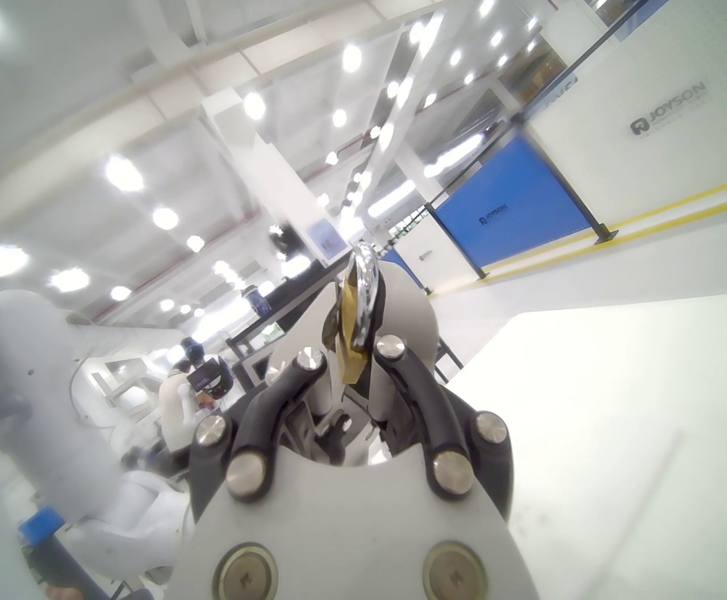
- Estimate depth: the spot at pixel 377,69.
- about 4.48 metres
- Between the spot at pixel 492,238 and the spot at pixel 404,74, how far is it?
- about 4.20 metres
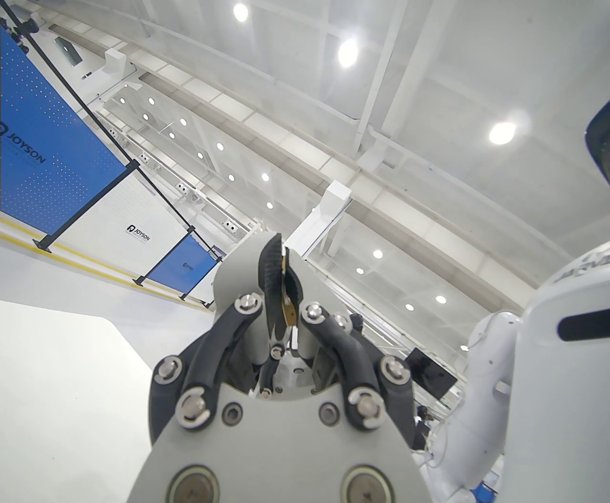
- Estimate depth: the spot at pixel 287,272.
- about 0.12 metres
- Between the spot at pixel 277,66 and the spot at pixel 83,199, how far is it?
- about 5.01 metres
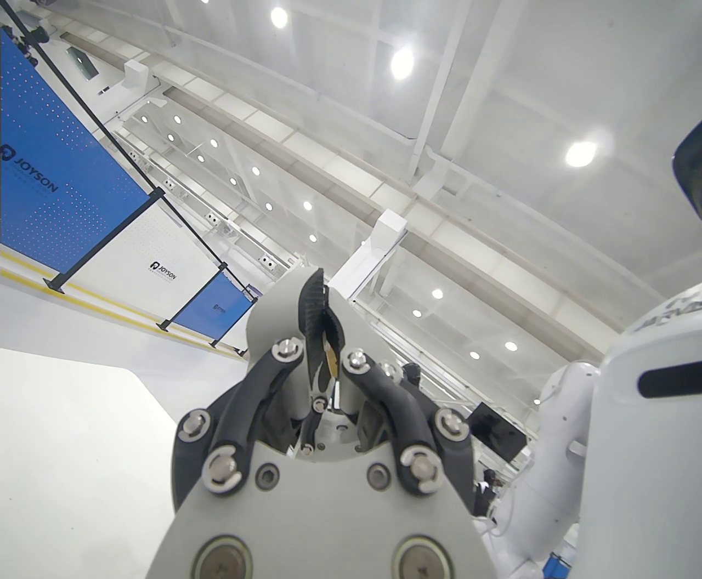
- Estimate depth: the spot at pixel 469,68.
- about 3.01 metres
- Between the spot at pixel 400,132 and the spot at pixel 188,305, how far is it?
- about 4.25 metres
